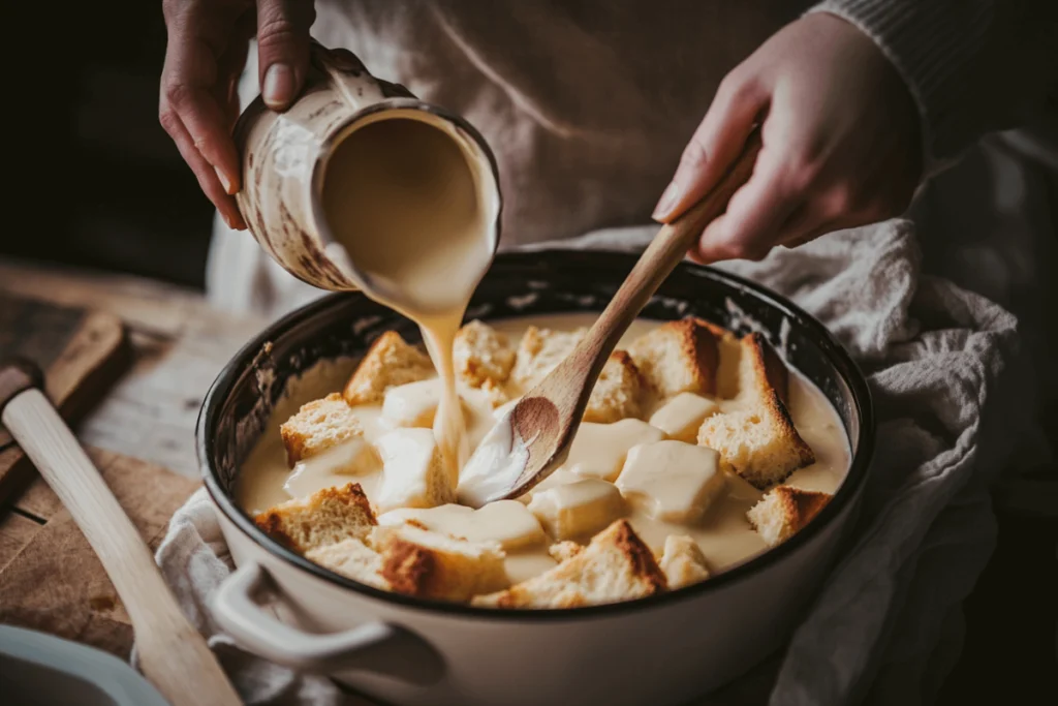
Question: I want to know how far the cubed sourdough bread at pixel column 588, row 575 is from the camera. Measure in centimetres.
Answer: Approximately 55.6 cm.

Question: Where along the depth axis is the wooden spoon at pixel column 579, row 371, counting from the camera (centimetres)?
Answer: The camera is 64.4 cm from the wooden spoon at pixel column 579, row 371.

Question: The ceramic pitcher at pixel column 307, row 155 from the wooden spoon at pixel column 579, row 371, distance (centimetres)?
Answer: Somewhere around 16.4 cm.

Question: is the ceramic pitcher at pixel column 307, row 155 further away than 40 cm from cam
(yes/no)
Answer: yes

